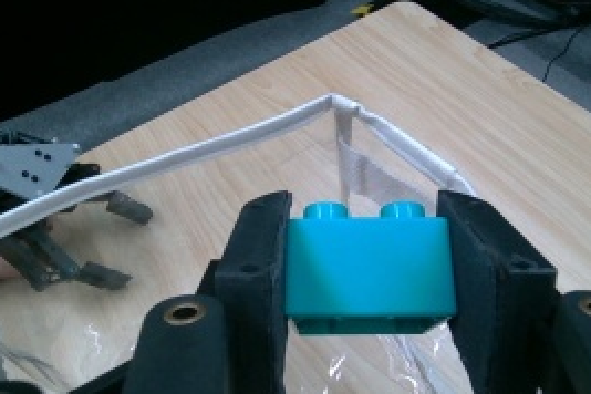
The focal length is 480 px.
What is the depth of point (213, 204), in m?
0.477
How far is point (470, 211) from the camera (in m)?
0.093
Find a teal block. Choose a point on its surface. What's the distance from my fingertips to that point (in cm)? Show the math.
Where the fingertips would meet: at (360, 223), depth: about 11.2 cm
Teal block: at (370, 266), depth: about 9.1 cm
Ahead = object depth - fingertip depth = 9.1 - 11.2 = -2.1 cm
Right of the fingertips: about 0.0 cm
Down from the fingertips: about 0.7 cm
Straight-line distance = sqrt(ahead^2 + right^2 + down^2) = sqrt((-2.1)^2 + 0.0^2 + 0.7^2) = 2.2 cm
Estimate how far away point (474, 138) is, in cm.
50.1
